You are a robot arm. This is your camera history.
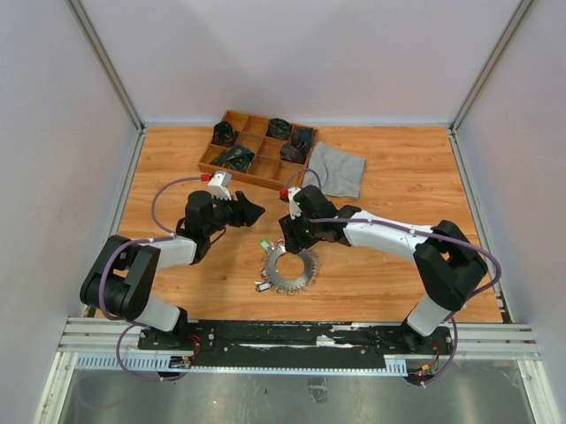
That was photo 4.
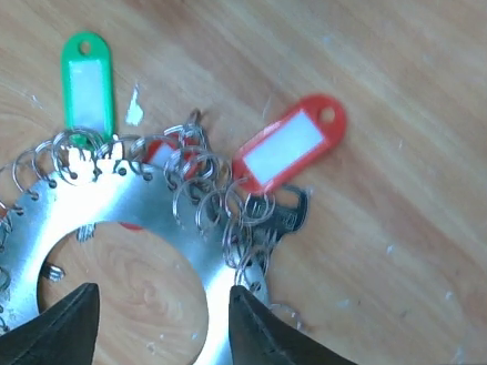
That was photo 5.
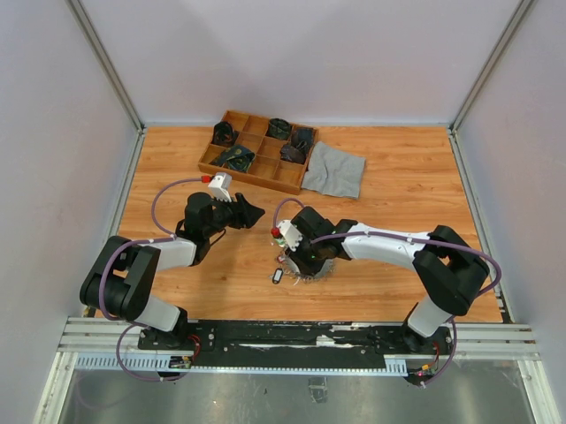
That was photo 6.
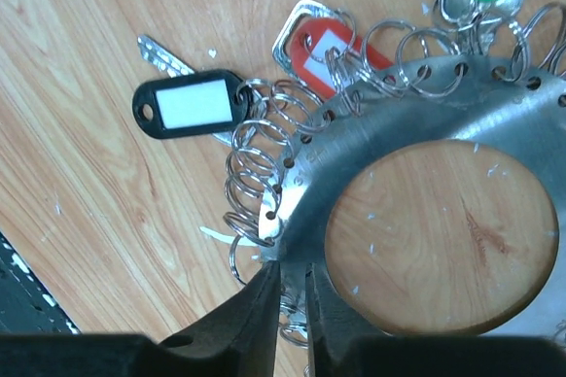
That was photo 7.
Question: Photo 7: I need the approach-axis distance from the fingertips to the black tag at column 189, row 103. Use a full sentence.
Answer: The approach-axis offset between the TCP and the black tag at column 189, row 103 is 4.3 cm.

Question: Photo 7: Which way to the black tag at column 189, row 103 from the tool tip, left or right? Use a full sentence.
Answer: The black tag at column 189, row 103 lies to the gripper's left.

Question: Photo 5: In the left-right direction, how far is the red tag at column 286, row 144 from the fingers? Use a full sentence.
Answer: To line the gripper up with the red tag at column 286, row 144, it needs to move 4.8 cm right.

